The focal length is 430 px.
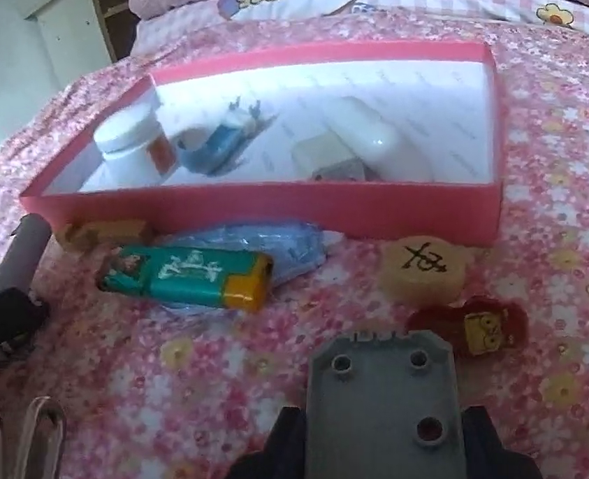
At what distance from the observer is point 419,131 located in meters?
0.234

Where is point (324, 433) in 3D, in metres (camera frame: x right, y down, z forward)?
(0.007, 0.054, 0.112)

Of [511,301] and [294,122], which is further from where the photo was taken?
[294,122]

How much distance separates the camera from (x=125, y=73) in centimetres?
49.0

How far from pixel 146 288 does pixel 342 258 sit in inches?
3.10

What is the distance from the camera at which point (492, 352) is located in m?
0.124

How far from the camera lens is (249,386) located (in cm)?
13.9

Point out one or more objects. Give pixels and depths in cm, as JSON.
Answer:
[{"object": "green lighter", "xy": [190, 279], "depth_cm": 15.5}, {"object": "red toy", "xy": [476, 328], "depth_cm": 12.3}]

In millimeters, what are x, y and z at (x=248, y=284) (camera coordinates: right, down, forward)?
(-16, 15, 147)

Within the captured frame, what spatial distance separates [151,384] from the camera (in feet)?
0.487

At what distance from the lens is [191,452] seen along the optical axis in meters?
0.125

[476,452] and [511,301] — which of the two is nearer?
[476,452]

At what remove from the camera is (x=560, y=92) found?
9.88 inches

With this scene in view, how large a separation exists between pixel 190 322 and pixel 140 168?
120 millimetres

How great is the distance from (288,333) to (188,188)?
8.0 cm

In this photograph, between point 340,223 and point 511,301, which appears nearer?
point 511,301

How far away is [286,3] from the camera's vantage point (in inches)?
24.43

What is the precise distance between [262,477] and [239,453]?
0.150 feet
